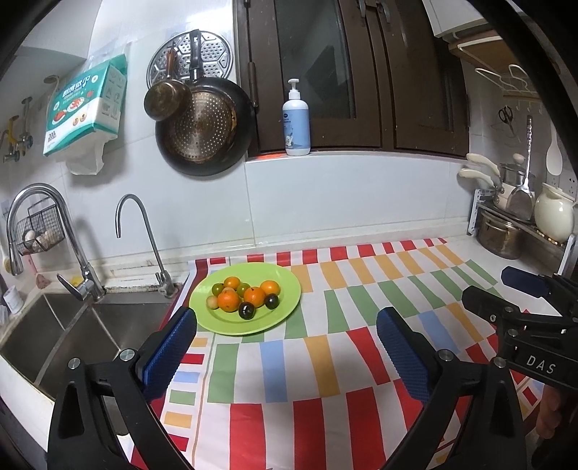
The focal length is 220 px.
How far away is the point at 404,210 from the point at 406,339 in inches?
22.12

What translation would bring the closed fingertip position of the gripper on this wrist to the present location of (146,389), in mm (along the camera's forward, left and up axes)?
(-76, 49, -16)

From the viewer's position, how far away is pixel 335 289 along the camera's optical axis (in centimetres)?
42.8

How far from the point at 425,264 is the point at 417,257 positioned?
0.037 meters

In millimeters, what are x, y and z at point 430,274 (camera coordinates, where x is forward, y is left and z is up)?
(430, -329, -66)

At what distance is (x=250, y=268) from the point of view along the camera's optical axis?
0.497m

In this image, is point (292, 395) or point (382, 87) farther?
point (382, 87)

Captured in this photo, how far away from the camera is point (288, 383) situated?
252 millimetres

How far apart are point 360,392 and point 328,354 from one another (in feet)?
0.251

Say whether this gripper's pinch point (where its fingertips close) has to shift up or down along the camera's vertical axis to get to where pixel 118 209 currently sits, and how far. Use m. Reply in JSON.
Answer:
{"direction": "up", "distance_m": 0.094}

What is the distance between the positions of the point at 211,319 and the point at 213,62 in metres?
0.530

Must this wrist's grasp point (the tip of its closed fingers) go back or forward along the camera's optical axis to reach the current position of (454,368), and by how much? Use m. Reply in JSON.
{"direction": "back", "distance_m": 0.077}

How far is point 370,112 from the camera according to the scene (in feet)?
1.601

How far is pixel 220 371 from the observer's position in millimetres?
273

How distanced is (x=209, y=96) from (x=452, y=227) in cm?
75.8

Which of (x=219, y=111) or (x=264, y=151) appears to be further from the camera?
(x=264, y=151)

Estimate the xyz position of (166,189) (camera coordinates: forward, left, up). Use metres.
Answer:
(0.462, 0.286, 0.133)

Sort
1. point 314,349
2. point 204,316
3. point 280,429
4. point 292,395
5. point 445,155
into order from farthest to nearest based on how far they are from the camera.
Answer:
point 445,155 > point 204,316 > point 314,349 > point 292,395 > point 280,429

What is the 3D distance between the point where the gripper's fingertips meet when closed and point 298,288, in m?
0.285

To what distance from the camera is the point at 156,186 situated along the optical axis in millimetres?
454

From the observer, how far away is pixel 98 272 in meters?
0.515

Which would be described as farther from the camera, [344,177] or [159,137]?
[344,177]

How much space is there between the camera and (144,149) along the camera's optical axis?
16.17 inches

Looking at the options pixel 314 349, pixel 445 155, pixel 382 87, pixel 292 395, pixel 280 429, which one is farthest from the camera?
pixel 445 155

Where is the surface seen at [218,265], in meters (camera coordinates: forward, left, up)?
(0.530, 0.169, -0.050)

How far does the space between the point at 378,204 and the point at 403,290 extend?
23.8cm

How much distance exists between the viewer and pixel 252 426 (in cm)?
19.7
